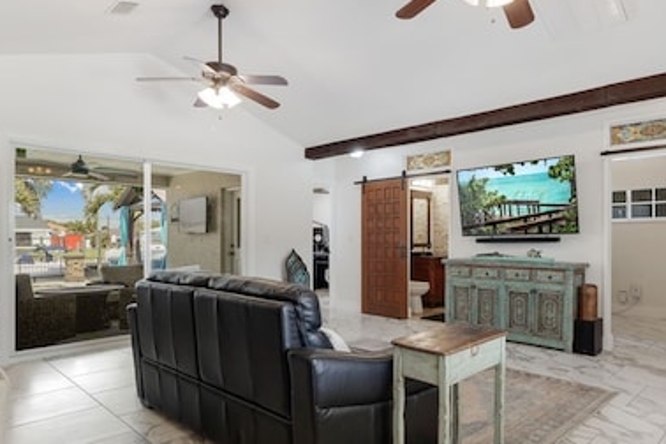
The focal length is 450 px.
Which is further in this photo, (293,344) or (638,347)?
(638,347)

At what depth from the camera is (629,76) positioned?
3.72 meters

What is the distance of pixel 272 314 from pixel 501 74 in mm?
3419

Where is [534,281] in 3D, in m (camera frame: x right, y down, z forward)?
(2.24, 0.66, 4.68)

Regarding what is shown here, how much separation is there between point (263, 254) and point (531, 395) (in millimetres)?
4366

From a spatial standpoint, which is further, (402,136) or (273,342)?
(402,136)

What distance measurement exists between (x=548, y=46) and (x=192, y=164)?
14.1 ft

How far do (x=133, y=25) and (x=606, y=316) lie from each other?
18.1 feet

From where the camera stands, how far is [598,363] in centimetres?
397

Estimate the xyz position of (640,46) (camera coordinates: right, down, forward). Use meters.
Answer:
(2.48, -1.41, 3.39)

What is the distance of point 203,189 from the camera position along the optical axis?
252 inches

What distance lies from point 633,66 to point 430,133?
7.73ft

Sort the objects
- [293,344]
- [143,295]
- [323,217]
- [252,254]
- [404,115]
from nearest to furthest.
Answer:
[293,344]
[143,295]
[404,115]
[252,254]
[323,217]

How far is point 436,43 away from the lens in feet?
13.4

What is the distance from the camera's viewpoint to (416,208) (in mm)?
7972

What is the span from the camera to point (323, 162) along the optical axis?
303 inches

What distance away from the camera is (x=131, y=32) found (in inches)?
185

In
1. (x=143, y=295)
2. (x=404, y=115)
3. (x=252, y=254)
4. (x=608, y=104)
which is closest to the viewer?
(x=143, y=295)

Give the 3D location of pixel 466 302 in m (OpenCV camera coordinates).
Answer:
(1.65, 0.99, 5.28)

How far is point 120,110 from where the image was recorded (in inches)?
213

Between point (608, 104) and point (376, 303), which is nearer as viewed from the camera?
point (608, 104)

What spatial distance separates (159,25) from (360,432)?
166 inches

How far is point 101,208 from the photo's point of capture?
5577mm
